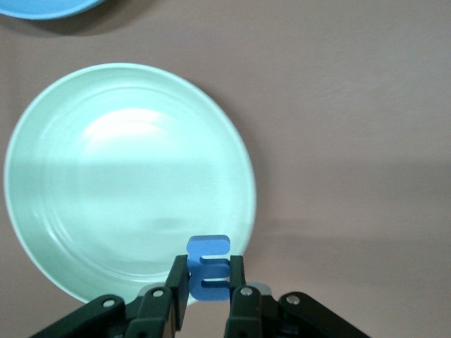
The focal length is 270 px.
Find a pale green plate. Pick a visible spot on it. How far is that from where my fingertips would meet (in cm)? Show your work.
Where the fingertips would meet: pixel (209, 269), depth ~ 16.4 cm
Pale green plate: pixel (127, 165), depth ~ 23.0 cm
Ahead = object depth - fingertip depth = 23.0 - 16.4 = 6.6 cm
Right of the fingertips ~ -7.3 cm
Down from the fingertips ~ -6.4 cm
Total distance = sqrt(ahead**2 + right**2 + down**2) = sqrt(6.6**2 + (-7.3)**2 + (-6.4)**2) = 11.7 cm
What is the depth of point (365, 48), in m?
0.20
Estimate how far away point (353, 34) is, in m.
0.20
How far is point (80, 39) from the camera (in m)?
0.22
